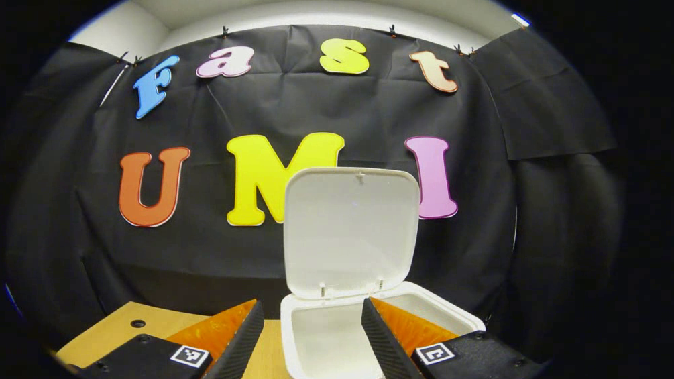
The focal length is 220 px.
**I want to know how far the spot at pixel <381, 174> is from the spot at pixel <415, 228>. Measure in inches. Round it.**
4

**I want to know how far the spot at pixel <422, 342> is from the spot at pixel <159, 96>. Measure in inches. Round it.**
38

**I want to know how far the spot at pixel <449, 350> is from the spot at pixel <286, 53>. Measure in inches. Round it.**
36

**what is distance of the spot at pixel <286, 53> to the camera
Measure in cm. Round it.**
64

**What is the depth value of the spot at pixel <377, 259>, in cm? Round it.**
26

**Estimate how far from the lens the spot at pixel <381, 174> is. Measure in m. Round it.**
0.25

